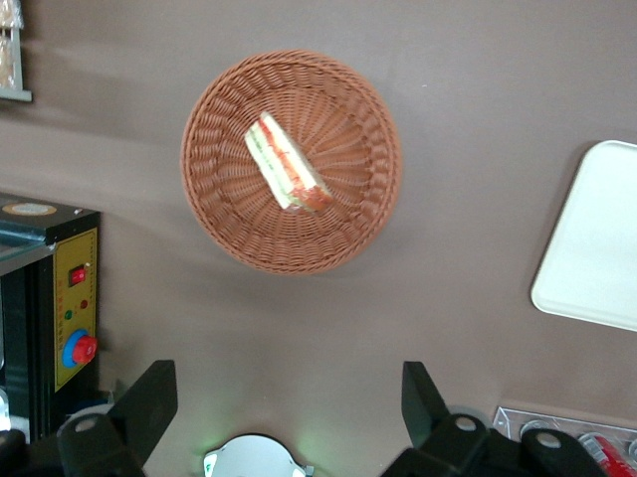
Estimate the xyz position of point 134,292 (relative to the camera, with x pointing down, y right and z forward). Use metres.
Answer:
(0.080, -0.303, 0.625)

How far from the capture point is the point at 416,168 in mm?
553

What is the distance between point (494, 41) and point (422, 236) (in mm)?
277

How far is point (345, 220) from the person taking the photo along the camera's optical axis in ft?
1.848

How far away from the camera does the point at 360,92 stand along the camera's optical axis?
18.79 inches

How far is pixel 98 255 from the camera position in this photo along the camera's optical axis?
60.9 centimetres

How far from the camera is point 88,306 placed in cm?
59.6

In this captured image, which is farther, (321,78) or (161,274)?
(161,274)

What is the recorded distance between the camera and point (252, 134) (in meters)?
0.505

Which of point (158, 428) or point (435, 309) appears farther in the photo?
point (435, 309)

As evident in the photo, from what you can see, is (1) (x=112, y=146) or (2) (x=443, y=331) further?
(2) (x=443, y=331)

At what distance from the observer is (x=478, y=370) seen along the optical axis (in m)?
0.636

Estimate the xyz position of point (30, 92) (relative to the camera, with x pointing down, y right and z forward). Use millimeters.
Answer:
(-211, -407, 537)

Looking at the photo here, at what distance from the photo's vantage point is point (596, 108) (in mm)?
522

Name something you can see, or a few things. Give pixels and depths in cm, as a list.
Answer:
- tray [592,238]: 56.8 cm
- woven bowl [350,134]: 53.3 cm

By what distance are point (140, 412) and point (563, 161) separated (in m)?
0.606

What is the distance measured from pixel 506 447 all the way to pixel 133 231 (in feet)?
1.983

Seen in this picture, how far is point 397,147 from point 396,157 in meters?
0.012
